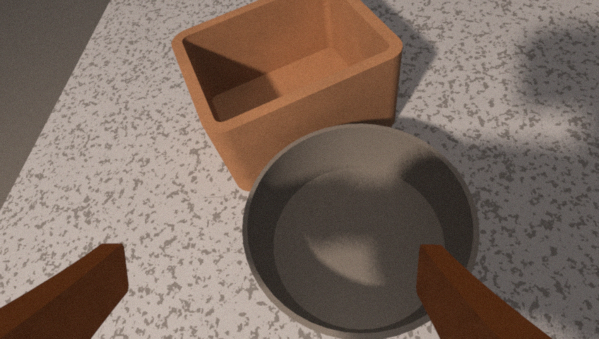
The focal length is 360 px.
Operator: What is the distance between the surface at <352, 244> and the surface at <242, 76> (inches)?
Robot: 6 inches
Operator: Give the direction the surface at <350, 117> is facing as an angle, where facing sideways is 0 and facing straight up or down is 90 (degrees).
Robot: 0 deg
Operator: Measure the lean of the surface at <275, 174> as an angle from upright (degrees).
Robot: 9 deg
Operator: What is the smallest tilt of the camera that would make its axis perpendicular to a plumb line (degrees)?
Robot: 56 deg
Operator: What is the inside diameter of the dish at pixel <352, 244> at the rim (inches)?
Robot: 4 inches
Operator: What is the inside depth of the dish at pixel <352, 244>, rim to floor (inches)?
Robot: 1 inch
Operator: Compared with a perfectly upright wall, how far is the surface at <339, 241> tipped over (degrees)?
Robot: 90 deg
